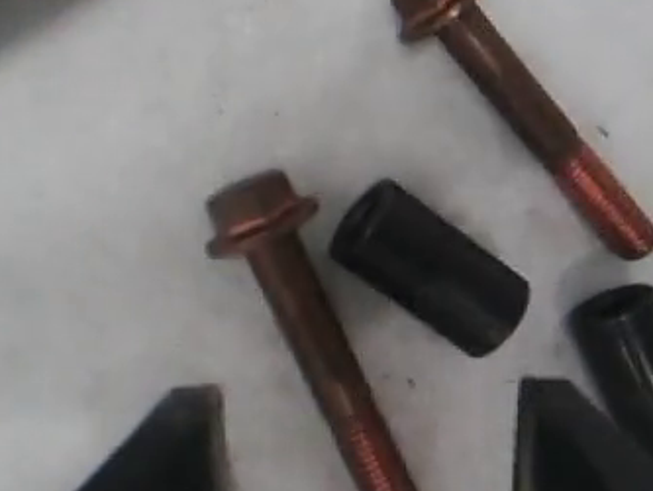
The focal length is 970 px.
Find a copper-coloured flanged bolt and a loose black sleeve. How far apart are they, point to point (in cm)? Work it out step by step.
Copper-coloured flanged bolt: pixel (316, 354), depth ≈ 16.9 cm
Loose black sleeve: pixel (432, 270), depth ≈ 17.0 cm
Difference in the image plane ≈ 2.5 cm
Depth difference = 17.0 - 16.9 = 0.1 cm
Distance = √(difference in the image plane² + depth difference²) = √(2.5² + 0.1²) = 2.5 cm
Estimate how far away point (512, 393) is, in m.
0.187
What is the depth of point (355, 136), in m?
0.180
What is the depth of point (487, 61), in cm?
18.0
